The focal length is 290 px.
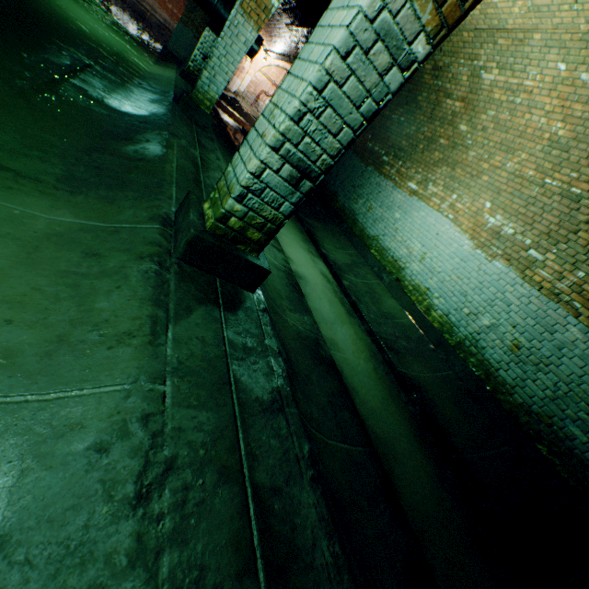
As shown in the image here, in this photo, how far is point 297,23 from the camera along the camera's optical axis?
484 inches

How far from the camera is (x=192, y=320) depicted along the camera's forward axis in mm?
1568

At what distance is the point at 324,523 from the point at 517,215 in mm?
6040

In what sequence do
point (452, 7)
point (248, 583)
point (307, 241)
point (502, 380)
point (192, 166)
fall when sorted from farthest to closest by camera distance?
point (307, 241) → point (502, 380) → point (192, 166) → point (452, 7) → point (248, 583)

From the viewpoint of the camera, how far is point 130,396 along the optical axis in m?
1.08

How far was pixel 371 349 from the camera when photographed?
4.58 metres

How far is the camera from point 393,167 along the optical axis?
26.4 ft

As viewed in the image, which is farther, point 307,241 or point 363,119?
point 307,241

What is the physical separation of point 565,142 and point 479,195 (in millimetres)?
1443

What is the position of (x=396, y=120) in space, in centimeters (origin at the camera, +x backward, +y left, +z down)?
(-833, -288, -493)

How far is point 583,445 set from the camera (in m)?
3.77

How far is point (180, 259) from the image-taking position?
1.87 meters

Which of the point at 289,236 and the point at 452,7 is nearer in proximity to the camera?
the point at 452,7

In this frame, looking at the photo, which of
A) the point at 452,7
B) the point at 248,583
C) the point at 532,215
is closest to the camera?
the point at 248,583

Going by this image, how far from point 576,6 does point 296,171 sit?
15.5 feet

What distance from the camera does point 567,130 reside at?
180 inches

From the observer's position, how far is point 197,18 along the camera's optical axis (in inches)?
462

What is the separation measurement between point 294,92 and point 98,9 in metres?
15.4

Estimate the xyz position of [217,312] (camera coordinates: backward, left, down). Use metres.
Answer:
(-1.77, 0.46, 0.11)

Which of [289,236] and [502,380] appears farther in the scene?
[289,236]

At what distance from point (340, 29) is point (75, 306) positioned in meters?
1.84

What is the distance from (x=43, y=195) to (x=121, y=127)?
2.14m

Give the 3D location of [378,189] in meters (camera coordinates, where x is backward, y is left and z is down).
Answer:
(-8.22, -2.35, -2.94)
